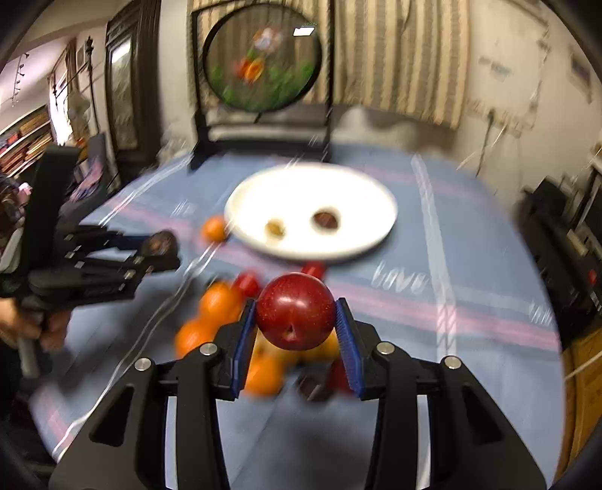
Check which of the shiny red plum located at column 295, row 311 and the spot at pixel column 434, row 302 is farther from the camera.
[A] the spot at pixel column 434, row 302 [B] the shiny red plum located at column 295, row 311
A

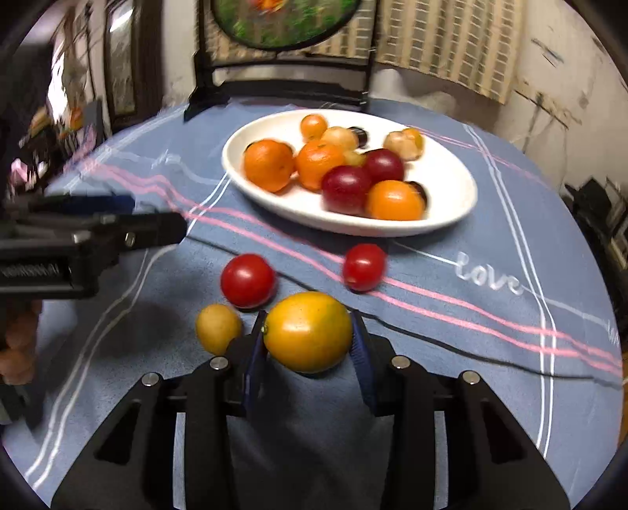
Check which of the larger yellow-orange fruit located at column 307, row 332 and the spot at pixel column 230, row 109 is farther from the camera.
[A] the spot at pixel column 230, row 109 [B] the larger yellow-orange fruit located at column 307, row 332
A

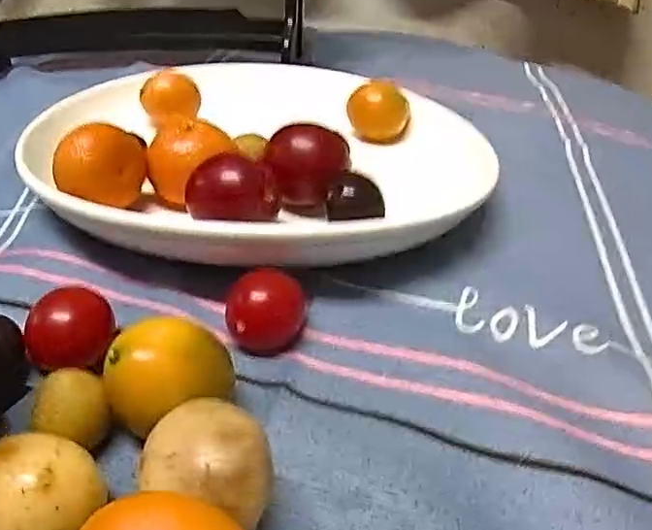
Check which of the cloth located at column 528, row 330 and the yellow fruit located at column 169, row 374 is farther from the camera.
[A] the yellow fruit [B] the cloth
B

